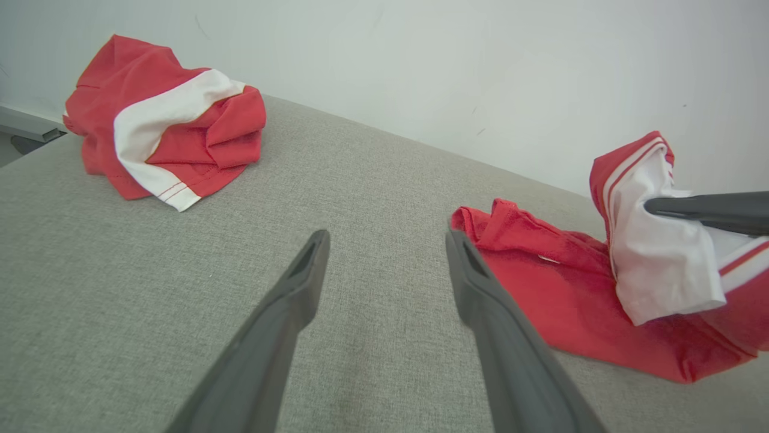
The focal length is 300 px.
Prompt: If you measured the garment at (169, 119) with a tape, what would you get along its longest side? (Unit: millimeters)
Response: 158 millimeters

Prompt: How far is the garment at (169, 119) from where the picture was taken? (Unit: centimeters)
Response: 20 centimeters

